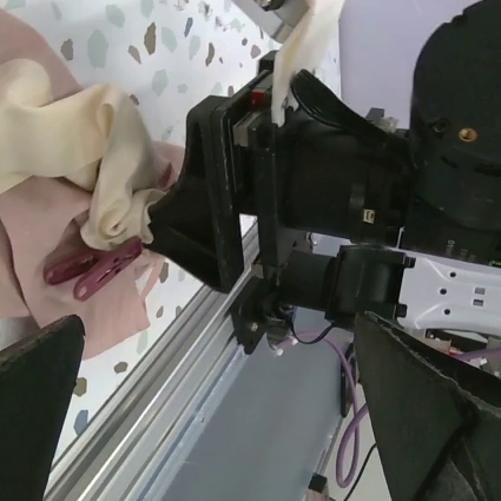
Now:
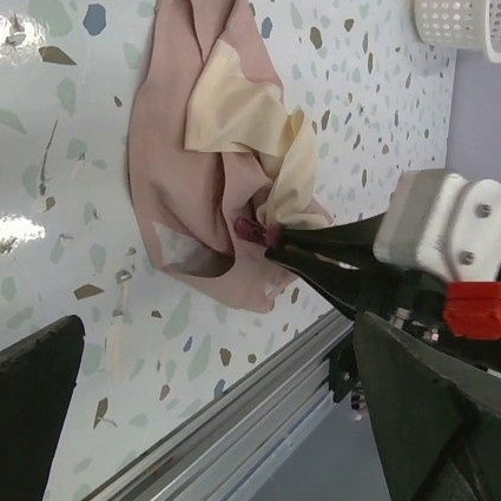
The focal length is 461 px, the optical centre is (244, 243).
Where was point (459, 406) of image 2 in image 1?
on the gripper
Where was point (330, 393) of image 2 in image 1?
[240, 347]
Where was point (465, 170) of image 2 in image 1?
[361, 49]
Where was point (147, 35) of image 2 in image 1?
out of view
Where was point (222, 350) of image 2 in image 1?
hidden
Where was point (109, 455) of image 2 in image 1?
out of view
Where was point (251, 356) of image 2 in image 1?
[119, 365]
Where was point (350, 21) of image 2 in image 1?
out of view
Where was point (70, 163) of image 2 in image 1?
out of view
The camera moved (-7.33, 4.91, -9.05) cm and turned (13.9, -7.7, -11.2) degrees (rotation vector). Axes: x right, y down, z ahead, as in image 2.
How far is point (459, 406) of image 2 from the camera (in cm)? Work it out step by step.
In image 1: it moves with the camera, so can't triangulate
Depth ≈ 7.9 cm
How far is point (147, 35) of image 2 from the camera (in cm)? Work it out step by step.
In image 1: out of view, so can't triangulate
Depth ≈ 25.1 cm
